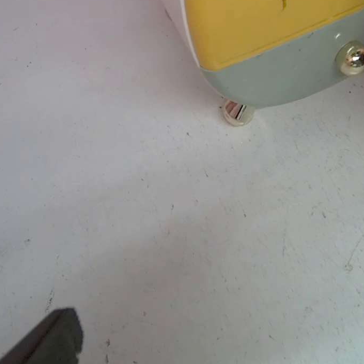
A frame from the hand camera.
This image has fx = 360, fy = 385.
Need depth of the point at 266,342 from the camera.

Approximately 232 millimeters.

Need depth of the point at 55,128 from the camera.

Approximately 312 millimeters.

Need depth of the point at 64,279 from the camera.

Approximately 264 millimeters.

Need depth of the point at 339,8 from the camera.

Approximately 192 millimeters.

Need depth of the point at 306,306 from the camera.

Approximately 235 millimeters.

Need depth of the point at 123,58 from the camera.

Approximately 333 millimeters.

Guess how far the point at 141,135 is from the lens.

About 298 millimeters.

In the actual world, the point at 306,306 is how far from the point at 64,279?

Around 161 millimeters.

